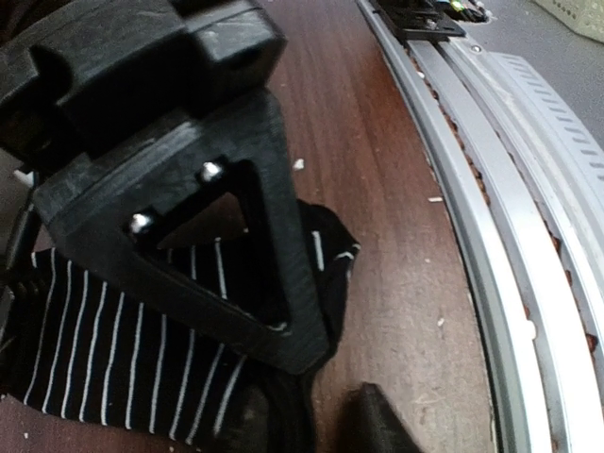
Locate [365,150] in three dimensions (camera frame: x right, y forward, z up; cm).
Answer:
(2.8, 15.9, 4.4)

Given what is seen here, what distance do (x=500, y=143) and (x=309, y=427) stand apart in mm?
173

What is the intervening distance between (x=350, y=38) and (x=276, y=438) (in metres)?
0.288

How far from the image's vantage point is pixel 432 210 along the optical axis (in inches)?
5.34

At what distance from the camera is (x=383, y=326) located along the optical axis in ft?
0.361

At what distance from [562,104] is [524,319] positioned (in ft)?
0.605

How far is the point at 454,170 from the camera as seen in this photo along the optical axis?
0.148 metres

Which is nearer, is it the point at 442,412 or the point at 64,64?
the point at 64,64

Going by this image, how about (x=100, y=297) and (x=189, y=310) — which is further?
(x=100, y=297)

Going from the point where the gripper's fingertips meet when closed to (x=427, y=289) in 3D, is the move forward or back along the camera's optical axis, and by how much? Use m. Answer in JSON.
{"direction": "forward", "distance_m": 0.023}

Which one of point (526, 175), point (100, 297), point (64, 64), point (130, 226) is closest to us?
point (64, 64)

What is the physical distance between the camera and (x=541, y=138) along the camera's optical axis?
0.506 feet

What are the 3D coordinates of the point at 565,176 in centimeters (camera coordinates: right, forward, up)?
(14.4, 13.8, 3.4)

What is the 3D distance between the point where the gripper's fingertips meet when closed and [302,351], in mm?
20

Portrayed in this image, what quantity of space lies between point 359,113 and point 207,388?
16.1 centimetres

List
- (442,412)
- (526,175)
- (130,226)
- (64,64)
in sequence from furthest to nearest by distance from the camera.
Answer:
(526,175), (442,412), (130,226), (64,64)

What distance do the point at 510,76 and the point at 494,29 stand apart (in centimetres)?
11.5

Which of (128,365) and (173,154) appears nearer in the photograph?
(173,154)

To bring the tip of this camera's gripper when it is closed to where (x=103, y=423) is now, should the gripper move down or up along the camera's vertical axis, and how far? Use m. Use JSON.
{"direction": "down", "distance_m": 0.021}

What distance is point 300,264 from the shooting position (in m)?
0.084

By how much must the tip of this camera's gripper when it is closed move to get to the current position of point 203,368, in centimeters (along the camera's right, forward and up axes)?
(-4.0, 1.0, 0.5)

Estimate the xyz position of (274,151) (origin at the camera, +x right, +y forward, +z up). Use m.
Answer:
(-0.009, 0.075, 0.020)

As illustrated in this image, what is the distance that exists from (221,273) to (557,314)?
0.141 metres

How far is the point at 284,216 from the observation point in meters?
0.079

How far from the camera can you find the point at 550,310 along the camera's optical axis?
104 mm

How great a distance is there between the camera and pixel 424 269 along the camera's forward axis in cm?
12.1

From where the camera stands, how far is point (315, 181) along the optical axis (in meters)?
0.150
